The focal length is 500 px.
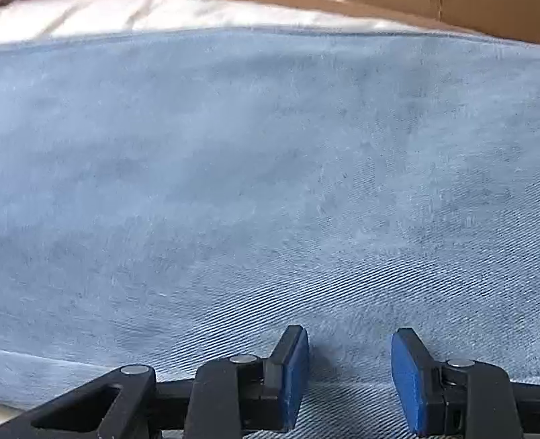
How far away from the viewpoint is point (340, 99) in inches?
9.21

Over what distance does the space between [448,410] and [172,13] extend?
1.065ft

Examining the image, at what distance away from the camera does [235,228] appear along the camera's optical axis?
20.3cm

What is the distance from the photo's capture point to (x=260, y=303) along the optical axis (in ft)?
0.591

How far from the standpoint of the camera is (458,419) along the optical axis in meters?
0.087

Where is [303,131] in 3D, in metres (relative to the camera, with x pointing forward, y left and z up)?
(0.227, -0.015, 0.040)

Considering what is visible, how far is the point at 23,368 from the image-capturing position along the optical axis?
0.600ft

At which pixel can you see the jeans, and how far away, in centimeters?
[264,195], 20.9 centimeters

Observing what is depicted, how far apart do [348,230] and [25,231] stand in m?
0.157

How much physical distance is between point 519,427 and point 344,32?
0.791ft

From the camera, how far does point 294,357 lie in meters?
0.111

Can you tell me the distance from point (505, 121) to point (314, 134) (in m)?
0.088

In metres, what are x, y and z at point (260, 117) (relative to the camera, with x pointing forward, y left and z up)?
(0.237, 0.005, 0.049)

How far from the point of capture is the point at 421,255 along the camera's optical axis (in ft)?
0.584

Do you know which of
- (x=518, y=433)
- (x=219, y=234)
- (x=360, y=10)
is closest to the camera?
(x=518, y=433)

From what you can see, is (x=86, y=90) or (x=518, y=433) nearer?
(x=518, y=433)

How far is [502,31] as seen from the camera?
0.271 m

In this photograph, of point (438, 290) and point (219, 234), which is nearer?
point (438, 290)
